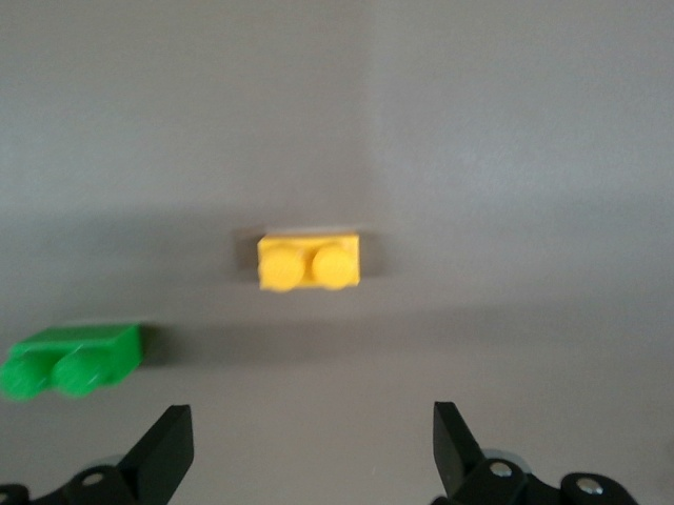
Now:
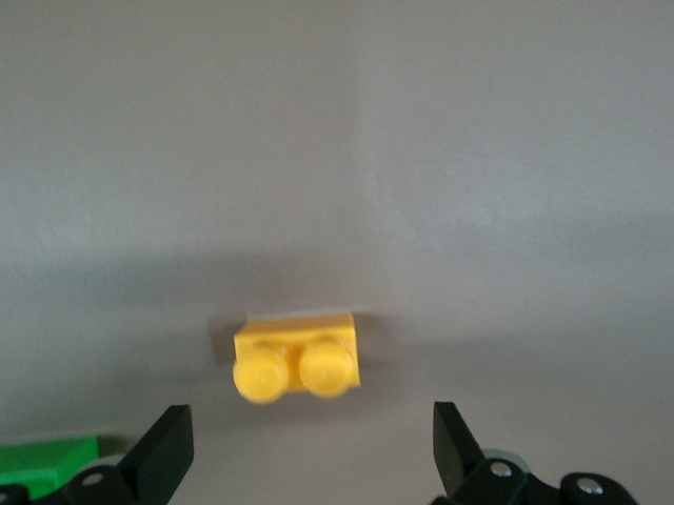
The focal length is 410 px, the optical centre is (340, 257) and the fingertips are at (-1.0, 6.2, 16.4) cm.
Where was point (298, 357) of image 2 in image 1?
[311, 257]
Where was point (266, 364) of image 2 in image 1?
[287, 259]
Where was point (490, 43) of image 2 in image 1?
out of view
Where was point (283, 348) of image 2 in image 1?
[299, 250]
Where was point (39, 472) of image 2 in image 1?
[96, 341]
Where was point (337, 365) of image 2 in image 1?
[342, 263]
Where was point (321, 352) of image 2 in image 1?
[330, 254]
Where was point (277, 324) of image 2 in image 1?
[292, 235]
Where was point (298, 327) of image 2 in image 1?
[310, 236]
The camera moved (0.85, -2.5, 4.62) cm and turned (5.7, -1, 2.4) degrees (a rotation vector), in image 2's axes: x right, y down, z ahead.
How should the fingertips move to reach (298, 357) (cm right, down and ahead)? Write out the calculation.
Same point in image 1: (311, 257)
Lens distortion: small
Corrected for the turn = (311, 257) rotated by (-5.7, 1, -2.4) degrees = (319, 299)
Shift in y = 299 - 357 = -58 px
Pixels from centre = 299 - 257 = 42 px
Depth = (focal length × move down - pixels from centre × move ahead) / shift = (410 × (-2.5) - 42 × 4.62) / (-58) = (-1025 - 194.04) / (-58) = -1219.04 / (-58) = 21.0 cm
Right of the camera = (x - centre x) × depth / focal length = (298 - 340) × 21.0 / 410 = -2.2 cm
Down from the camera = (y - centre y) × depth / focal length = (357 - 257) × 21.0 / 410 = 5.1 cm
From the fingertips = (right, down, depth) - fingertips = (-2.2, 5.1, 21.0) - (-1.0, 6.2, 16.4) = (-1.2, -1.1, 4.6) cm
Is that point where the fingertips would close? no
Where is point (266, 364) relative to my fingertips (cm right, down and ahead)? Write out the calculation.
Same point in image 1: (287, 259)
Lens distortion: small
Corrected for the turn = (287, 259) rotated by (-5.7, 1, -2.4) degrees = (295, 302)
Shift in y = 302 - 364 = -62 px
Pixels from centre = 302 - 257 = 45 px
Depth = (focal length × move down - pixels from centre × move ahead) / shift = (410 × (-2.5) - 45 × 4.62) / (-62) = (-1025 - 207.9) / (-62) = -1232.9 / (-62) = 19.9 cm
Right of the camera = (x - centre x) × depth / focal length = (266 - 340) × 19.9 / 410 = -3.6 cm
Down from the camera = (y - centre y) × depth / focal length = (364 - 257) × 19.9 / 410 = 5.2 cm
From the fingertips = (right, down, depth) - fingertips = (-3.6, 5.2, 19.9) - (-1.0, 6.2, 16.4) = (-2.6, -1.0, 3.5) cm
Is that point where the fingertips would close? no
